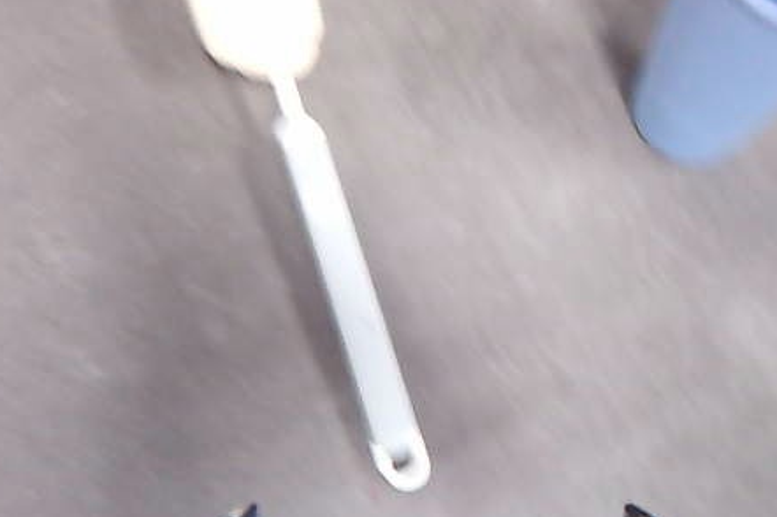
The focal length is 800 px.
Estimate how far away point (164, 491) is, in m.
0.306
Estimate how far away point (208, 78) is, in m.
0.372
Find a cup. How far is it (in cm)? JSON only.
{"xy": [760, 21], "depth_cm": 29.8}
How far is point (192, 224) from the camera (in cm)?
34.6
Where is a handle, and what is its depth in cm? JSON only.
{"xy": [399, 456], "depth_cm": 31.8}
